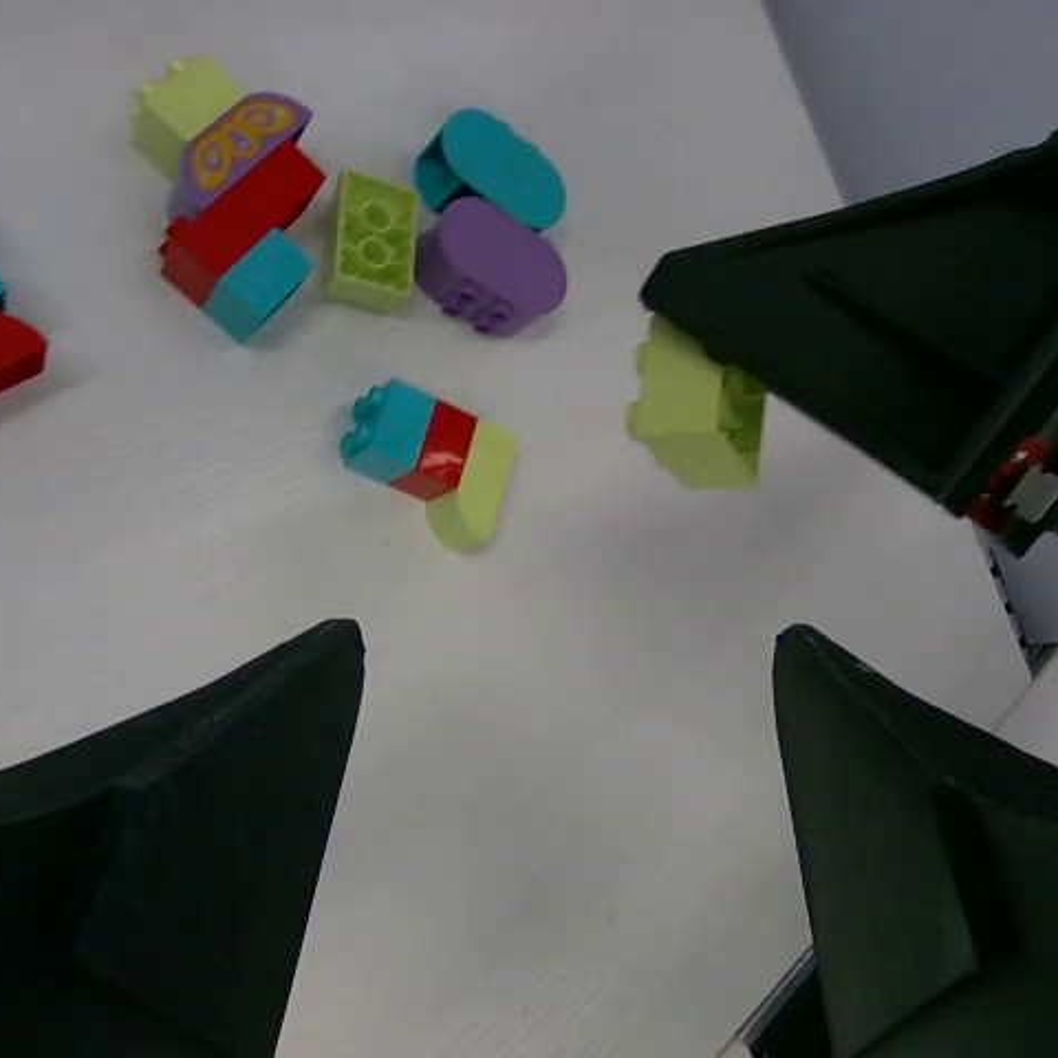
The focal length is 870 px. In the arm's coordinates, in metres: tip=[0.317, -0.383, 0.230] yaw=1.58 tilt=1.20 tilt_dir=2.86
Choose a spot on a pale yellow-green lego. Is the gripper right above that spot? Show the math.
Pale yellow-green lego: pixel (177, 104)
Where the gripper would land: (244, 687)
Offset right in the image ≈ -0.050 m
Offset up in the image ≈ 0.197 m
Image right, in the arm's axes = (cos(yaw), sin(yaw)) = (cos(1.58), sin(1.58)) = (-0.009, 1.000)
Image up, in the arm's axes = (-sin(yaw), cos(yaw)) = (-1.000, -0.009)
Move = offset right × image right + offset up × image up = -0.050 × (-0.009, 1.000) + 0.197 × (-1.000, -0.009) = (-0.197, -0.052) m
Goal = tip + move = (0.317, -0.383) + (-0.197, -0.052) = (0.120, -0.435) m
Distance to move = √((-0.197)² + (-0.052)²) = 0.204 m
Lined up (within 0.02 m)? 0.204 ≥ 0.02, so no
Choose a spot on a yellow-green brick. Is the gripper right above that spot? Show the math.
Yellow-green brick: pixel (697, 417)
Where the gripper would land: (244, 687)
Offset right in the image ≈ 0.039 m
Offset up in the image ≈ 0.052 m
Image right, in the arm's axes = (cos(yaw), sin(yaw)) = (cos(1.58), sin(1.58)) = (-0.009, 1.000)
Image up, in the arm's axes = (-sin(yaw), cos(yaw)) = (-1.000, -0.009)
Move = offset right × image right + offset up × image up = 0.039 × (-0.009, 1.000) + 0.052 × (-1.000, -0.009) = (-0.052, 0.039) m
Goal = tip + move = (0.317, -0.383) + (-0.052, 0.039) = (0.265, -0.344) m
Distance to move = √((-0.052)² + 0.039²) = 0.065 m
Lined up (within 0.02 m)? 0.065 ≥ 0.02, so no
